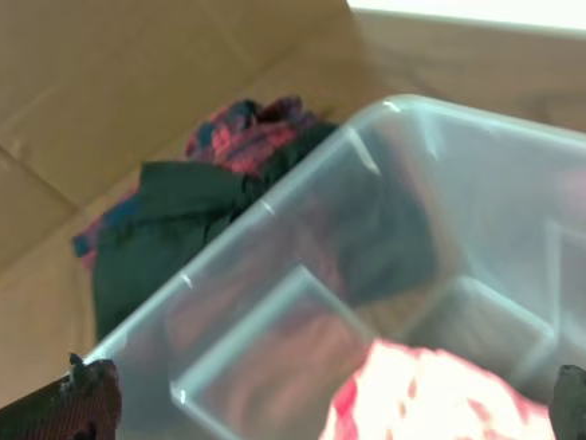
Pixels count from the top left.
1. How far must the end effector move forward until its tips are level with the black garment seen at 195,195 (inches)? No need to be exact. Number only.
12
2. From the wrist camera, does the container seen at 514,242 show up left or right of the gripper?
right
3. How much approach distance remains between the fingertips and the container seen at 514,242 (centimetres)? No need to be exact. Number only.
11
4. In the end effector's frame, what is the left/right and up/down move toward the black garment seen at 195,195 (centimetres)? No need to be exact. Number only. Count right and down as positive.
-13, 6
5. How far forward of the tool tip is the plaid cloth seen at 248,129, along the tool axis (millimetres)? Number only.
393
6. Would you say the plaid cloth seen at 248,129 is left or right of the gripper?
left
